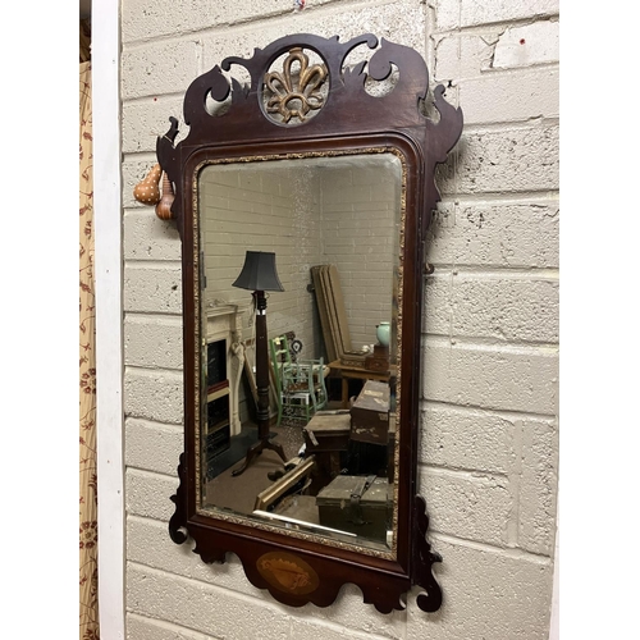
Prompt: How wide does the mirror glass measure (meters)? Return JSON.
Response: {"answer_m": 0.33}

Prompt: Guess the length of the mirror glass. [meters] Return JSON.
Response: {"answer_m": 0.65}

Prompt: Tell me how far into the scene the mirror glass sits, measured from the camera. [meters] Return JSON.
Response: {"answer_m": 1.26}

